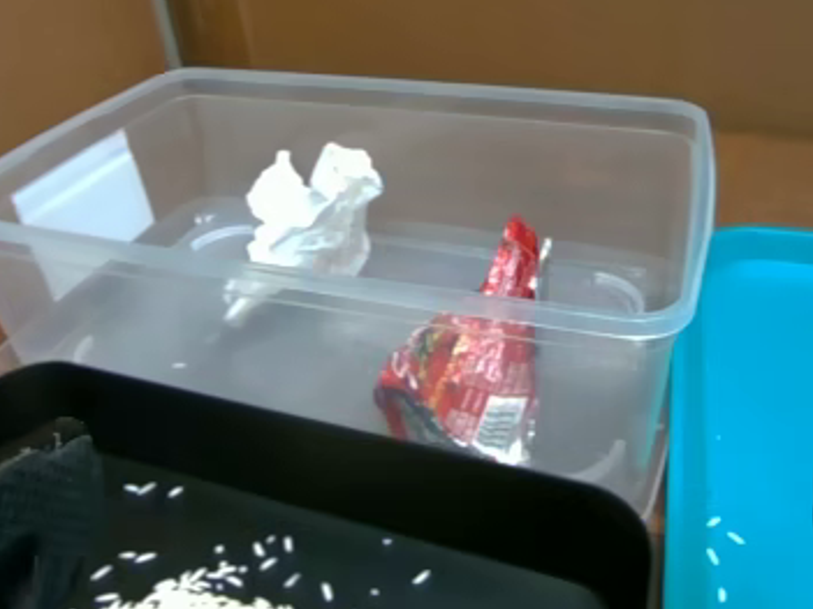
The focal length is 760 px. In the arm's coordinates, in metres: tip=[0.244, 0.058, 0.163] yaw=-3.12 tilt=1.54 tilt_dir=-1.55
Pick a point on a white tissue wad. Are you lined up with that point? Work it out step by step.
White tissue wad: pixel (313, 216)
Going straight down, the gripper lands: below the image
Error right in the image ≈ -0.074 m
Error up in the image ≈ 0.249 m
Image right, in the arm's axes = (cos(yaw), sin(yaw)) = (cos(-3.12), sin(-3.12)) = (-1.000, -0.022)
Image up, in the arm's axes = (-sin(yaw), cos(yaw)) = (0.022, -1.000)
Move = error right * image right + error up * image up = -0.074 * (-1.000, -0.022) + 0.249 * (0.022, -1.000) = (0.079, -0.247) m
New position = tip + move = (0.244, 0.058) + (0.079, -0.247) = (0.323, -0.189) m
Length of the move = sqrt(0.079^2 + (-0.247)^2) = 0.259 m
Lined up (within 0.02 m)? 0.259 >= 0.02, so no
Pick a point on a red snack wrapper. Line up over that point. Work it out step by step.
Red snack wrapper: pixel (457, 387)
Going straight down, the gripper lands: below the image
Error right in the image ≈ -0.004 m
Error up in the image ≈ 0.143 m
Image right, in the arm's axes = (cos(yaw), sin(yaw)) = (cos(-3.12), sin(-3.12)) = (-1.000, -0.022)
Image up, in the arm's axes = (-sin(yaw), cos(yaw)) = (0.022, -1.000)
Move = error right * image right + error up * image up = -0.004 * (-1.000, -0.022) + 0.143 * (0.022, -1.000) = (0.007, -0.143) m
New position = tip + move = (0.244, 0.058) + (0.007, -0.143) = (0.251, -0.085) m
Length of the move = sqrt(0.007^2 + (-0.143)^2) = 0.143 m
Lined up before the move (within 0.02 m)? 0.143 >= 0.02, so no
